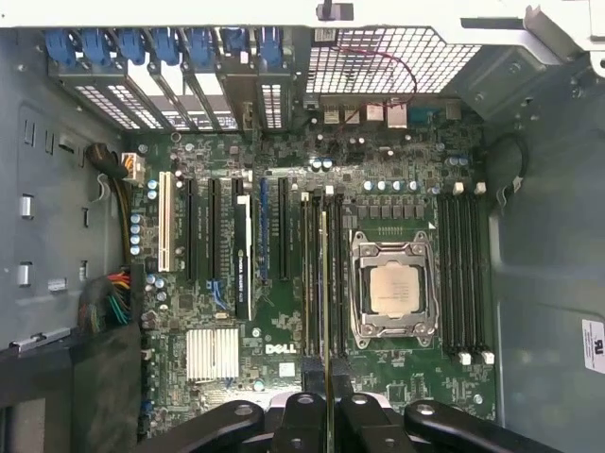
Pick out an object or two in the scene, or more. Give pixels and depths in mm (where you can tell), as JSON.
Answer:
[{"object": "processor socket", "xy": [391, 289], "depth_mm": 327}, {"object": "ram", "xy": [325, 282]}]

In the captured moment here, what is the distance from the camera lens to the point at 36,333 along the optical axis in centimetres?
21.6

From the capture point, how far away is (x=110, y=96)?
25.8 centimetres

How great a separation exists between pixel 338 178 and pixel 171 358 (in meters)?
0.216

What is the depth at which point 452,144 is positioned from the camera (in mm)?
346

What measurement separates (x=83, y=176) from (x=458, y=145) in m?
0.315

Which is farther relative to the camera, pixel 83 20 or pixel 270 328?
pixel 270 328

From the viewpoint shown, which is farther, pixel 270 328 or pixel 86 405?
pixel 270 328

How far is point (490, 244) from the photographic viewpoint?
0.340m

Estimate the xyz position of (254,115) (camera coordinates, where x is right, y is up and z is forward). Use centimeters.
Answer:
(-3.4, 8.6, 27.7)

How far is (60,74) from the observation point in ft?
0.744

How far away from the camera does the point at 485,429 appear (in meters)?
0.099

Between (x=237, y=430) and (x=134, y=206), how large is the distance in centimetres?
27.7

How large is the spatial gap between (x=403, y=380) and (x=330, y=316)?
3.40 inches

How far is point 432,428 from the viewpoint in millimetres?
103

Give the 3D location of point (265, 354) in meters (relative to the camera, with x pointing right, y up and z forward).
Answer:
(-0.031, -0.107, 0.327)

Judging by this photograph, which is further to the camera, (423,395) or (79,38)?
(423,395)

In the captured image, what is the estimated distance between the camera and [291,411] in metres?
0.109
